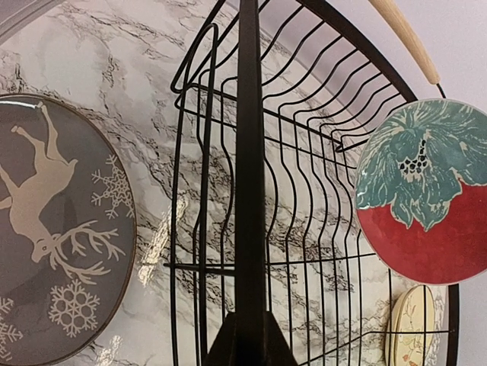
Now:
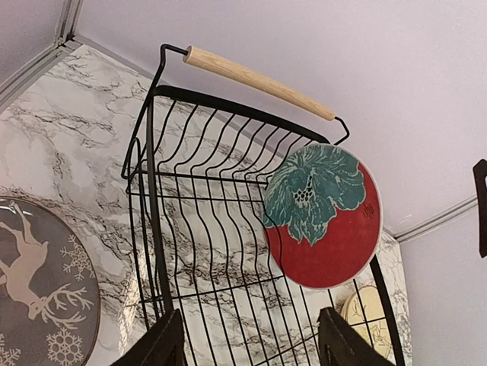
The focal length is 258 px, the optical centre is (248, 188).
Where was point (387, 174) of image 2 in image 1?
hidden
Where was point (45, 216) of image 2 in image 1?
[80, 127]
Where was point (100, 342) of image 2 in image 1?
[124, 307]
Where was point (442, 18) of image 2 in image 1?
out of view
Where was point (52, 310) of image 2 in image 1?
[66, 254]
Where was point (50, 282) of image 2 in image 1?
[70, 215]
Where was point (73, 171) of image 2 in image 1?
[128, 82]
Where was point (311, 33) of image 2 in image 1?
out of view
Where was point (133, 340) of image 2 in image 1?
[169, 309]
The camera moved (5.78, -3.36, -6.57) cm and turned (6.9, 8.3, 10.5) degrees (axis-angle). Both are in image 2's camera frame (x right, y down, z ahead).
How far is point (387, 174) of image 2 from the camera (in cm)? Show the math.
In image 1: hidden, so can't triangulate
Depth by eye ≈ 63.1 cm
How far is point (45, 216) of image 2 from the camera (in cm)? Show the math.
In image 1: (80, 127)
Lens distortion: too large to triangulate
Depth by eye ≈ 22.4 cm
